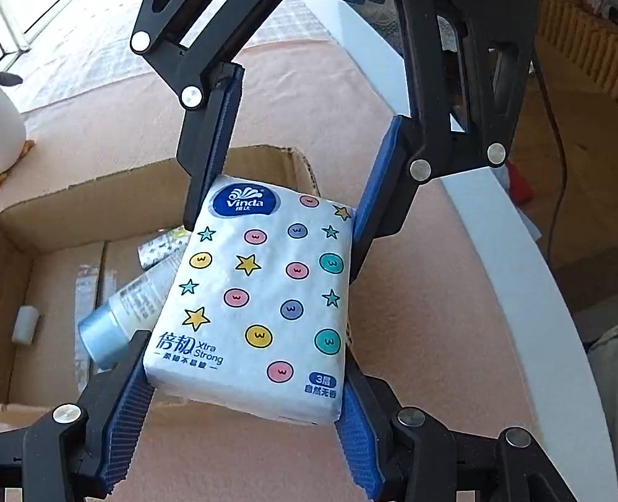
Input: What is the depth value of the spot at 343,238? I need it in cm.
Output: 13.0 cm
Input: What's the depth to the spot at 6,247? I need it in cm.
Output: 24.8 cm
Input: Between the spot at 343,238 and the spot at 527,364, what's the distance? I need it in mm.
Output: 195 mm
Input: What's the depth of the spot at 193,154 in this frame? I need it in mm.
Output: 125 mm
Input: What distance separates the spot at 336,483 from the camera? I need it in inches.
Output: 7.6 in
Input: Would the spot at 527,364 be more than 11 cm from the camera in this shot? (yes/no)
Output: yes
